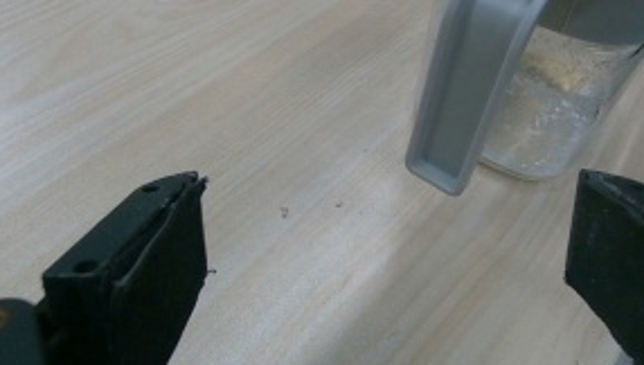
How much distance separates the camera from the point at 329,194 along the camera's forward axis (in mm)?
186

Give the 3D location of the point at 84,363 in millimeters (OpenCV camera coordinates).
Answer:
(-31, 24, 67)

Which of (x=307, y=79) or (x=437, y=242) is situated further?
(x=307, y=79)

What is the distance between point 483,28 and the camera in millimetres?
122

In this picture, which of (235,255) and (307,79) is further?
(307,79)

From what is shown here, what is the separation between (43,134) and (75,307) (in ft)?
0.525

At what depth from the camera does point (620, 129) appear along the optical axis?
0.209 m

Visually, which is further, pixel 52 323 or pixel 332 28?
pixel 332 28

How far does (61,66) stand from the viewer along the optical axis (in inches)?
8.83

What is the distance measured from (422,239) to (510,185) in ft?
0.149

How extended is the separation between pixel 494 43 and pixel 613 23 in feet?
0.128

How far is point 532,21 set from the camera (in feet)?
0.375

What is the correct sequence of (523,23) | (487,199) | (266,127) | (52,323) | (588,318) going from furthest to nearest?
(266,127), (487,199), (588,318), (523,23), (52,323)

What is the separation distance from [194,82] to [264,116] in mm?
39

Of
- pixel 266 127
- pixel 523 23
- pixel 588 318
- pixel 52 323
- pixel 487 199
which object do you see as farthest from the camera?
pixel 266 127

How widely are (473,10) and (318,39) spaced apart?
13.0 cm

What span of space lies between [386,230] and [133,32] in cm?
16.1

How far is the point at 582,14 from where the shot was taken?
5.12 inches

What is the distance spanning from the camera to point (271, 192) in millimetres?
185

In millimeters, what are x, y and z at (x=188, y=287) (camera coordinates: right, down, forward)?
(-24, 19, 90)

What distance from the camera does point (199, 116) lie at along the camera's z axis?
0.208m

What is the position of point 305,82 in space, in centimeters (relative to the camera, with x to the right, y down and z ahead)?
(-0.7, -4.6, 22.3)

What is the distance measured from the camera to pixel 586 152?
201mm
